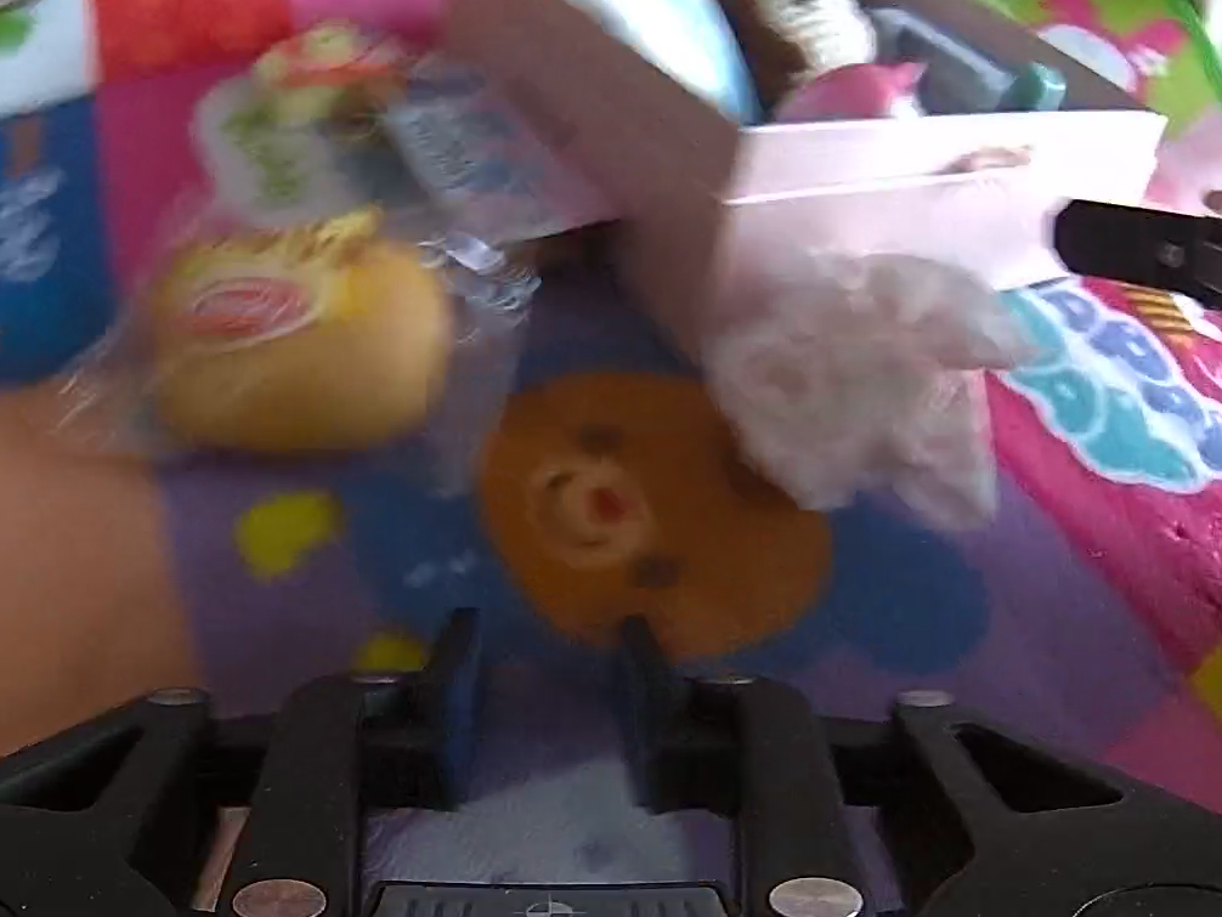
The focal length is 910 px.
the yellow bread bun width: 6.6 cm
